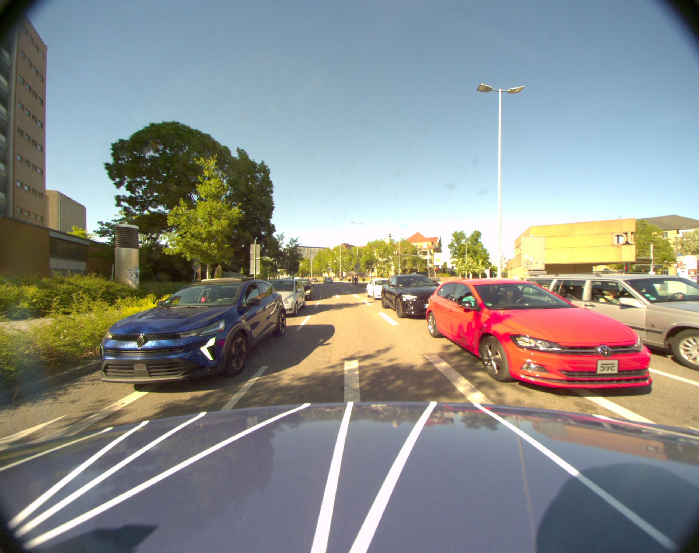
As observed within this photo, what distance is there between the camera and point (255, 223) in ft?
101

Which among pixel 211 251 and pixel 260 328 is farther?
pixel 211 251

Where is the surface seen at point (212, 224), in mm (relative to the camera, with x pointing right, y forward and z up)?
(-4925, 8736, 1939)

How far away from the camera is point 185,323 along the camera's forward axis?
149 inches

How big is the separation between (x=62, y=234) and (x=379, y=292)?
24.8m

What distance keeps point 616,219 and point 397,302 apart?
33.4 m

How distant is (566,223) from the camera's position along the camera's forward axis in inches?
1132

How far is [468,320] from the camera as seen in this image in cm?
423

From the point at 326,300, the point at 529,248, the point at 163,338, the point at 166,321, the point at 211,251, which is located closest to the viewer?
the point at 163,338

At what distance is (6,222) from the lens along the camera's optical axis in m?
14.2

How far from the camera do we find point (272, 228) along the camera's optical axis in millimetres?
31290

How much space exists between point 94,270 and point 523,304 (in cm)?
3368

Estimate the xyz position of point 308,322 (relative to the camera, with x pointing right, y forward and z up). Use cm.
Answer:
(-163, 939, -165)

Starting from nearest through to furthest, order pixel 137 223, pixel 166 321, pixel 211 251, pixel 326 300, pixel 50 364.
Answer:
pixel 166 321 → pixel 50 364 → pixel 211 251 → pixel 326 300 → pixel 137 223

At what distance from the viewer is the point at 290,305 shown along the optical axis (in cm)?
984

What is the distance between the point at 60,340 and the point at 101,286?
9.68 m

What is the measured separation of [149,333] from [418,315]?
710 cm

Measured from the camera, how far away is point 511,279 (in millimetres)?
46378

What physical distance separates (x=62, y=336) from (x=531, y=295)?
9.34 m

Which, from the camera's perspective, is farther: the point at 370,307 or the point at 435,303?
the point at 370,307

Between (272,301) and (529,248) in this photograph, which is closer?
(272,301)

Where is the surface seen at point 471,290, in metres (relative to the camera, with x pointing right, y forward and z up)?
(2.32, 4.72, -0.21)

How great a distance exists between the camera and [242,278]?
4369 centimetres
